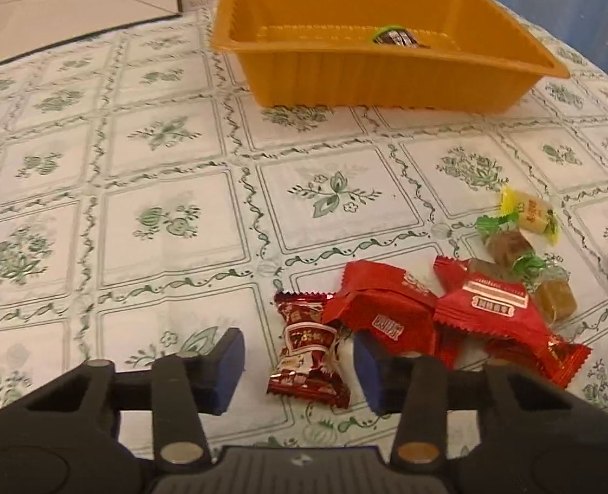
Q: Judge whether the spot at pixel (546, 244) lies more than 10 cm away from the camera.
A: Yes
Q: Judge whether the spot at pixel (330, 197) lies more than 10 cm away from the camera.
A: Yes
Q: Judge whether the spot at pixel (386, 317) lies more than 10 cm away from the camera.
A: Yes
Q: Judge whether the spot at pixel (309, 361) lies more than 33 cm away from the camera.
A: No
Q: Judge whether the spot at pixel (575, 166) lies more than 16 cm away from the camera.
A: Yes
Q: Judge whether the spot at pixel (479, 227) lies more than 50 cm away from the camera.
A: No
Q: Let me know the depth of the spot at pixel (191, 155).
A: 25.5 cm
